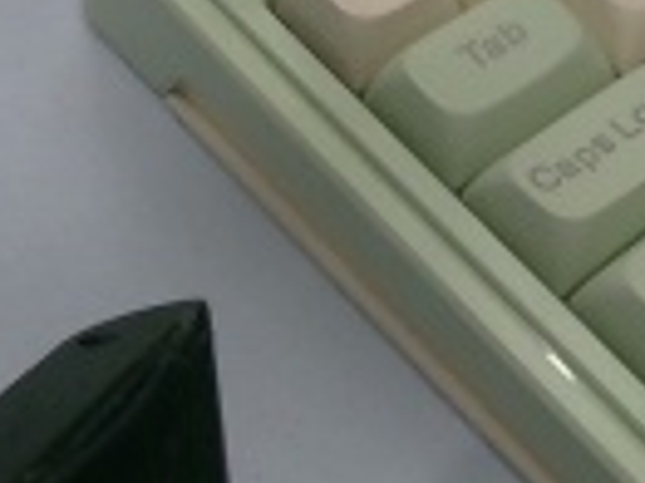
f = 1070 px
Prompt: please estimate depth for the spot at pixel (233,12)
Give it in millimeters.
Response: 144 mm

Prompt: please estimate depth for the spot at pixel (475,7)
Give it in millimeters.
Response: 135 mm

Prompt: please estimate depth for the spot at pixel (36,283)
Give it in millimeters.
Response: 159 mm

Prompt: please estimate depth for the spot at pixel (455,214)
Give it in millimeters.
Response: 125 mm

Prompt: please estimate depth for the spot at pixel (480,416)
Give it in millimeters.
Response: 132 mm

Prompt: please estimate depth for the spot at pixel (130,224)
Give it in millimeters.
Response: 163 mm

